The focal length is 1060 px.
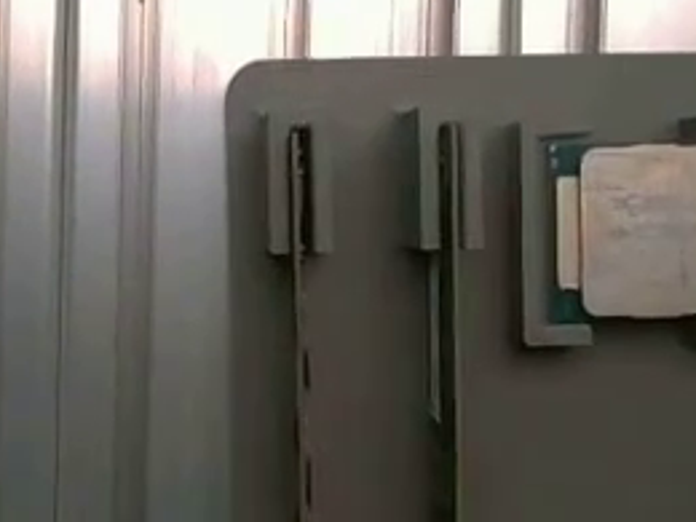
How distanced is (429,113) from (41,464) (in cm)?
13.6

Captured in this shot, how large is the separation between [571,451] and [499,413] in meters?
0.02

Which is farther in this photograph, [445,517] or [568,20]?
[568,20]

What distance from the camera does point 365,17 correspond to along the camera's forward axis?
28.3cm

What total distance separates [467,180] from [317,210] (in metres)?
0.04

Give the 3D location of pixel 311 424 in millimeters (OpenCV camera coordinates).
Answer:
(-10, 43, 277)

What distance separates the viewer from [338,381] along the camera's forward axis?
0.914 ft

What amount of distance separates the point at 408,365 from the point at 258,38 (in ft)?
0.31

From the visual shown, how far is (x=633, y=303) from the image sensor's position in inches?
10.85

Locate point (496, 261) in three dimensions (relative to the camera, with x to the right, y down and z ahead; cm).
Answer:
(3.8, 0.0, 28.2)

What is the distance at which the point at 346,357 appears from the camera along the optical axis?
0.914ft

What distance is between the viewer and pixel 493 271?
282 millimetres

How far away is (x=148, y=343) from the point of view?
277mm

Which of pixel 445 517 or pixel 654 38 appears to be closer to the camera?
pixel 445 517

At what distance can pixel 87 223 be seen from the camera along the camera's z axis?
10.80 inches

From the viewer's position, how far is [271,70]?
27.5 centimetres

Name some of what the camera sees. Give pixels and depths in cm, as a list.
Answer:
- ram [301, 349]: 27.0 cm
